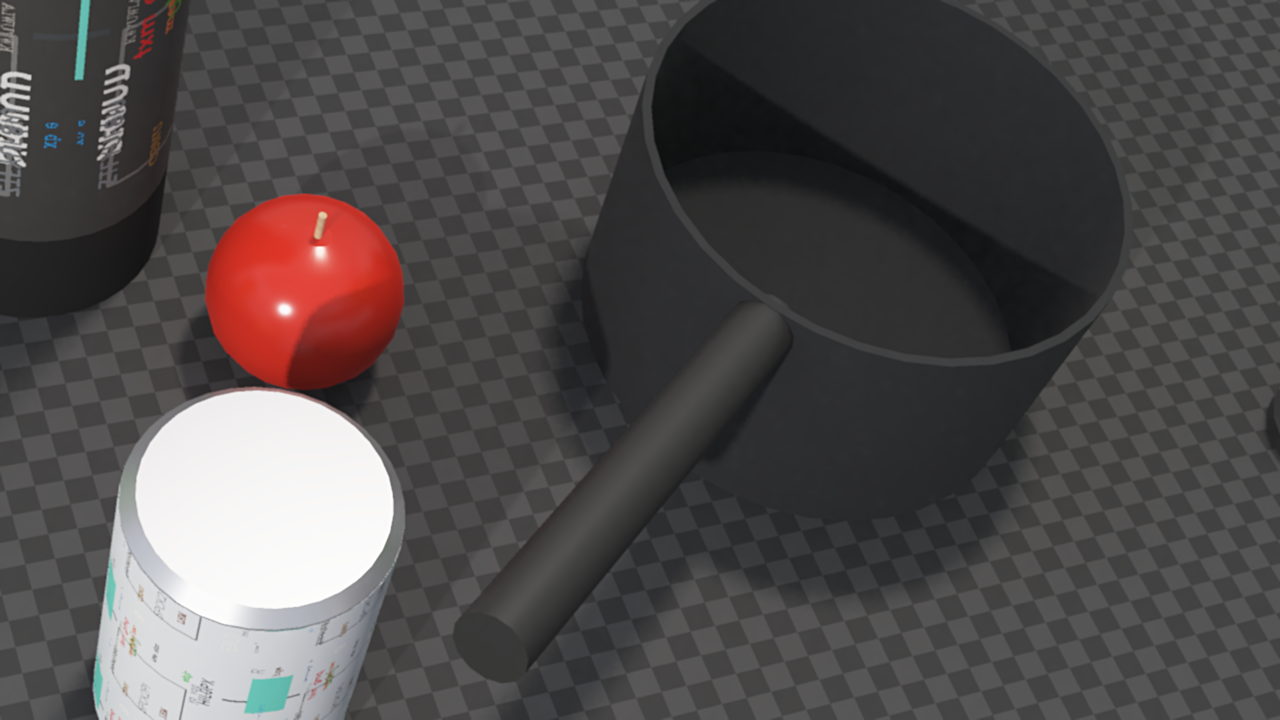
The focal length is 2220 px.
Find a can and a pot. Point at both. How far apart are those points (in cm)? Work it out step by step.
Can: pixel (246, 562), depth ≈ 56.0 cm
Pot: pixel (865, 234), depth ≈ 83.0 cm
Gap across the image ≈ 20.9 cm
Depth gap = 83.0 - 56.0 = 27.0 cm
Distance = √(gap across the image² + depth gap²) = √(20.9² + 27.0²) = 34.1 cm
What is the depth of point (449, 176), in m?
0.80
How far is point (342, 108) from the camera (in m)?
0.81
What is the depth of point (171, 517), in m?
0.56
